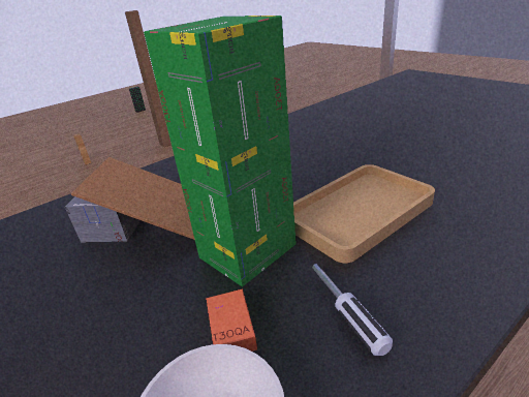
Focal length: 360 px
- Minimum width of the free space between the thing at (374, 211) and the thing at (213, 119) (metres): 0.012 meters
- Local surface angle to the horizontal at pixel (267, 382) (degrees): 63 deg
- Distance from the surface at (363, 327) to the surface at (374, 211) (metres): 0.185 meters
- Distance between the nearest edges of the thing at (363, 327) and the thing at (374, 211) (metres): 0.026 meters
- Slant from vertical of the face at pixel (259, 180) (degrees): 0 deg
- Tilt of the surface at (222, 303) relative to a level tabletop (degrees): 0 deg
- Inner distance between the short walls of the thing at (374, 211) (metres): 0.162 meters
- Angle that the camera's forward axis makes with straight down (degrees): 58 deg
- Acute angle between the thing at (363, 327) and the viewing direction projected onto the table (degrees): 20 deg
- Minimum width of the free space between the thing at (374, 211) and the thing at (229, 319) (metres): 0.105 meters
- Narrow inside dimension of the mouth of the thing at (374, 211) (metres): 0.098 meters
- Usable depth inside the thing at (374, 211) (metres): 0.013 meters
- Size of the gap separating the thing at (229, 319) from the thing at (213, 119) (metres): 0.020 meters
